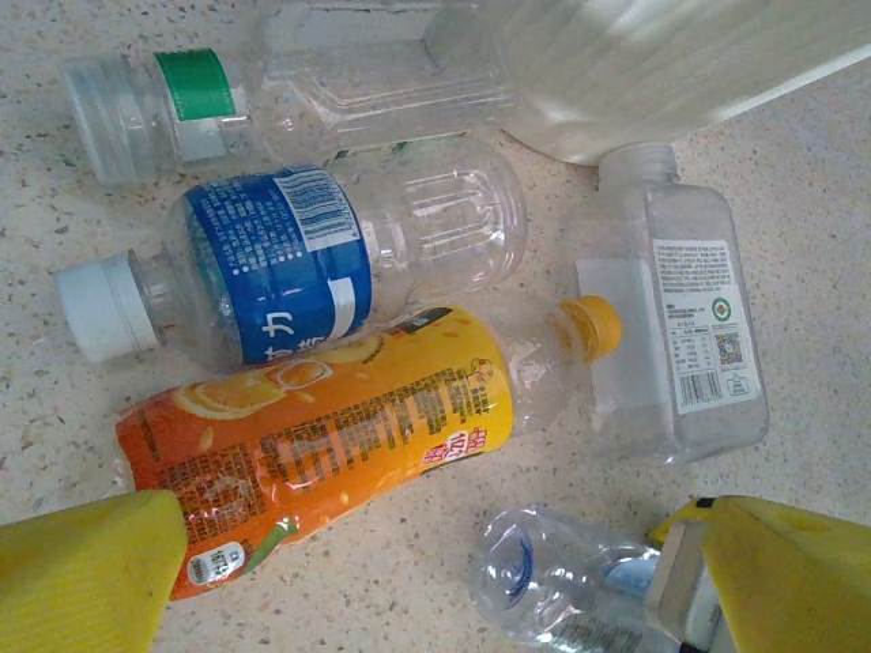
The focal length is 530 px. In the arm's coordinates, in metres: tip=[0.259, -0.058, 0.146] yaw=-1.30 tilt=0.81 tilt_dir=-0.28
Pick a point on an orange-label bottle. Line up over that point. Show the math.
Orange-label bottle: at (327, 436)
Spot straight below the gripper: (322, 480)
Offset right in the picture ≈ 0.002 m
Offset up in the picture ≈ 0.013 m
Picture right, in the arm's axes = (cos(yaw), sin(yaw)) = (cos(-1.30), sin(-1.30)) = (0.267, -0.964)
Picture up, in the arm's axes = (-sin(yaw), cos(yaw)) = (0.964, 0.267)
Move = offset right × picture right + offset up × picture up = 0.002 × (0.267, -0.964) + 0.013 × (0.964, 0.267) = (0.013, 0.002) m
Target = tip + move = (0.259, -0.058) + (0.013, 0.002) = (0.272, -0.056) m
Length of the move = √(0.013² + 0.002²) = 0.013 m
Lined up to begin with (within 0.02 m)? 0.013 < 0.02, so yes
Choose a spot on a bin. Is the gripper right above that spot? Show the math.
Bin: at (653, 68)
Spot straight below the gripper: (322, 480)
Offset right in the picture ≈ 0.120 m
Offset up in the picture ≈ 0.159 m
Picture right, in the arm's axes = (cos(yaw), sin(yaw)) = (cos(-1.30), sin(-1.30)) = (0.267, -0.964)
Picture up, in the arm's axes = (-sin(yaw), cos(yaw)) = (0.964, 0.267)
Move = offset right × picture right + offset up × picture up = 0.120 × (0.267, -0.964) + 0.159 × (0.964, 0.267) = (0.185, -0.073) m
Target = tip + move = (0.259, -0.058) + (0.185, -0.073) = (0.444, -0.131) m
Length of the move = √(0.185² + (-0.073)²) = 0.199 m
Lined up (within 0.02 m)? 0.199 ≥ 0.02, so no
